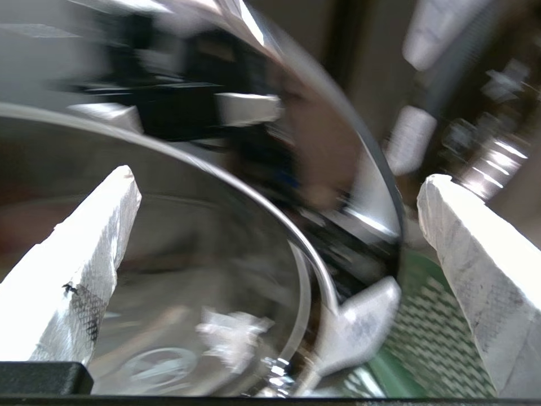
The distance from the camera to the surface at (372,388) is 81.4 cm.
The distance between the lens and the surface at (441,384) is 71.4 cm.
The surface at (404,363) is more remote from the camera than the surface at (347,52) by 33.6 cm.
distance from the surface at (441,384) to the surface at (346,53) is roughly 63.4 cm
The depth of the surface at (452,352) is 70.3 cm.
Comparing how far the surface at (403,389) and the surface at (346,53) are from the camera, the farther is the surface at (403,389).
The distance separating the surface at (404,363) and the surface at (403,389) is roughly 5.1 cm.
